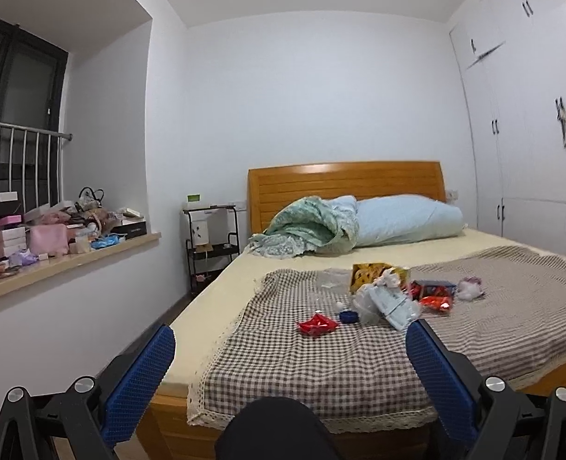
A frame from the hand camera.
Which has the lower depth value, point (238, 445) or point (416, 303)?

Point (238, 445)

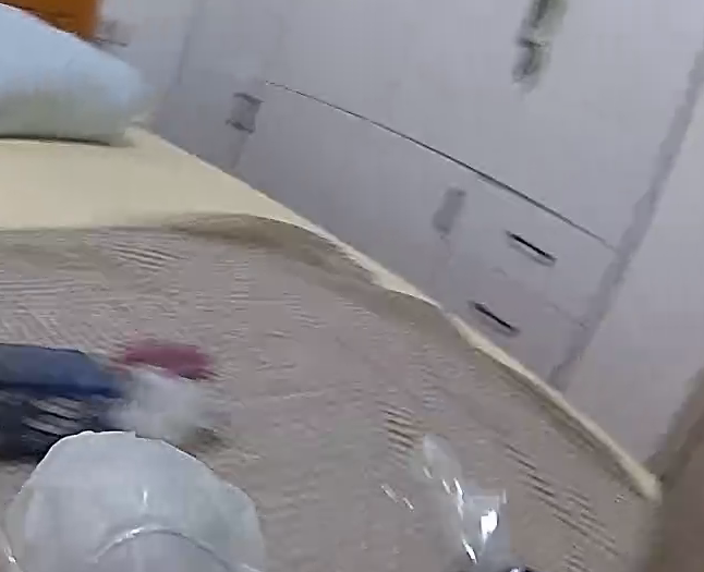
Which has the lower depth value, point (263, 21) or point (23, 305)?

Point (23, 305)

